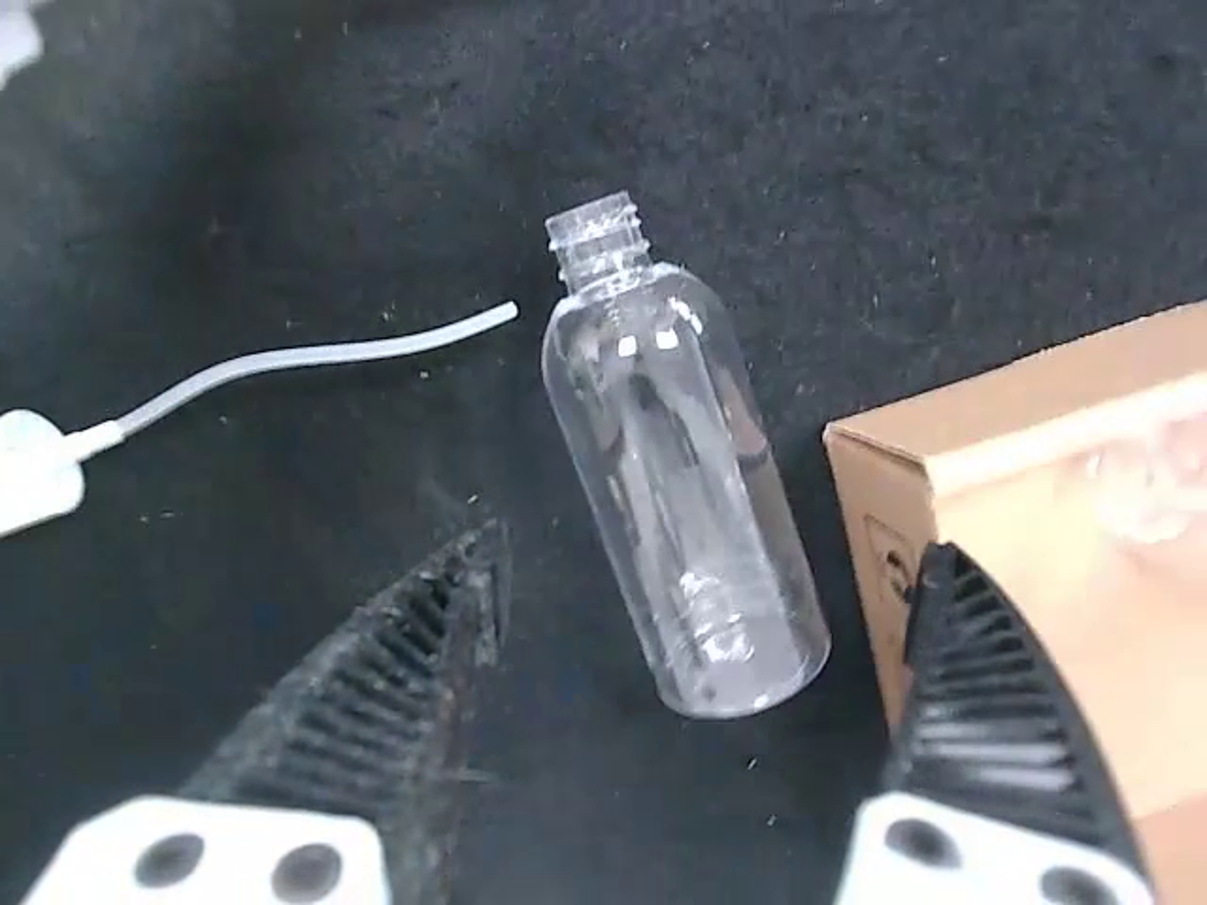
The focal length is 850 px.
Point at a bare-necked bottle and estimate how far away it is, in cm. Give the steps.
Pixel: (679, 511)
Opposite edges: (587, 205), (756, 711)
Size in the image = √((756 − 587)² + (711 − 205)²) = 533 px
True size ≈ 11.7 cm
Depth = focal length × true size / size in the image = 850 × 11.7 / 533 = 18.7 cm
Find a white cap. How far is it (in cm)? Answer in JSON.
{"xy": [34, 470], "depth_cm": 19.2}
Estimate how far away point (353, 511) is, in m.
0.205
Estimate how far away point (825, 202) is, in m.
0.205
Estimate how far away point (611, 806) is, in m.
0.231
